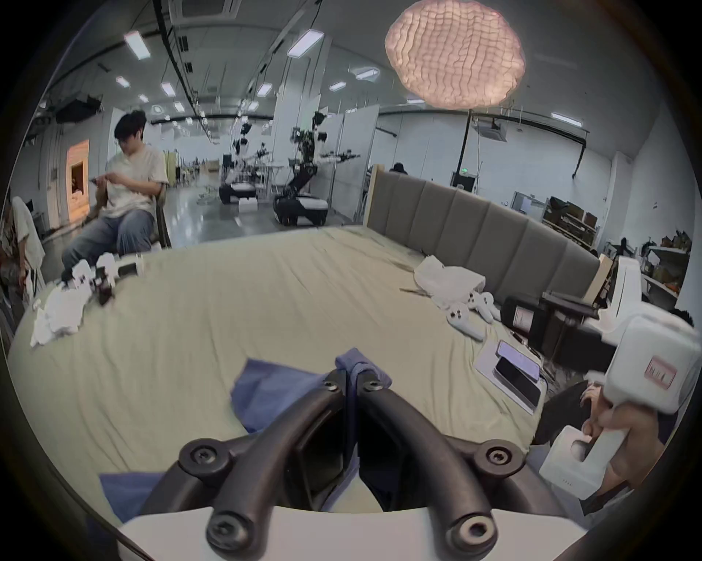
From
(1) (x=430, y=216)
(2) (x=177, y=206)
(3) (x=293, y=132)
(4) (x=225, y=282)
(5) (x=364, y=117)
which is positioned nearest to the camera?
(4) (x=225, y=282)

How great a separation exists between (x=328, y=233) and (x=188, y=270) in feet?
2.150

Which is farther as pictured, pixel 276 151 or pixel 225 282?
pixel 276 151

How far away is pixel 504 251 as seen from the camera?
0.625 meters

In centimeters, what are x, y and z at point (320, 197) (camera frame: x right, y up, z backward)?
(-59.6, 161.2, -375.8)

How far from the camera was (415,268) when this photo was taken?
2.622 ft

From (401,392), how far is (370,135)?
2.851 m

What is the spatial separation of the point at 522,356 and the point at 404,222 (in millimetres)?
774

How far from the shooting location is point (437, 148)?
575.1 centimetres

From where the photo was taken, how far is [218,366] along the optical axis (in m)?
0.308

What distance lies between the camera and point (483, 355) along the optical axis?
1.472 feet

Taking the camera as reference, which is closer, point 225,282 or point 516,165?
point 225,282

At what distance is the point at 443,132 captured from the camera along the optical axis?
17.668 feet

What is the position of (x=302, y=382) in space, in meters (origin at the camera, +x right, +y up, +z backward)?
(-0.080, -0.167, -0.309)

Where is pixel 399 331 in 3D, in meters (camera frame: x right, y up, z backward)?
(0.118, -0.123, -0.491)

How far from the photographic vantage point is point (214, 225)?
2276 mm

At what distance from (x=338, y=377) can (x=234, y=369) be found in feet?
1.048

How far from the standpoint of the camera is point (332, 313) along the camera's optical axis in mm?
504

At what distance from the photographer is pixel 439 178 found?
610.1 cm

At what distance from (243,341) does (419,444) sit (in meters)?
0.409

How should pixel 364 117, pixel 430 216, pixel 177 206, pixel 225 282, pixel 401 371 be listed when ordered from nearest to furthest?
pixel 401 371 < pixel 225 282 < pixel 430 216 < pixel 364 117 < pixel 177 206

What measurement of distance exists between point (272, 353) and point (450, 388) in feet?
1.196

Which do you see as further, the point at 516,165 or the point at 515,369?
the point at 516,165
